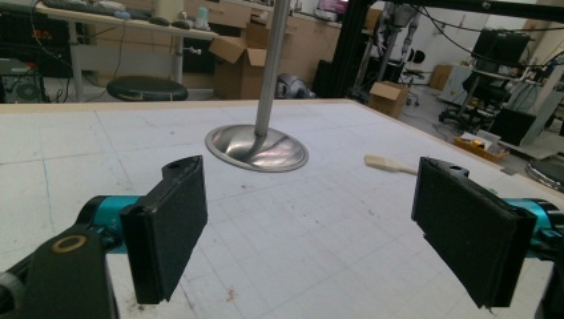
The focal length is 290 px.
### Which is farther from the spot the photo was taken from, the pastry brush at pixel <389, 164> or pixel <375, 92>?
Pixel <375, 92> lies farther out.

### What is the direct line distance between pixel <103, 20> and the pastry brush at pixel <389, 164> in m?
1.46 m or so.

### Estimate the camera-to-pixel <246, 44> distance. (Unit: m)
That's 2.51 m.

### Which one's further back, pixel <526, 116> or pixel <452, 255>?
Pixel <526, 116> is deeper.

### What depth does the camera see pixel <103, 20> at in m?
Looks like 1.31 m.

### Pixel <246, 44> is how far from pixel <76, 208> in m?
Around 2.50 m, point to point.

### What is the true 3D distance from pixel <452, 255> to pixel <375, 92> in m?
I'd say 3.09 m.

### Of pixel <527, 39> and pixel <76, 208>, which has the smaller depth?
Pixel <76, 208>.

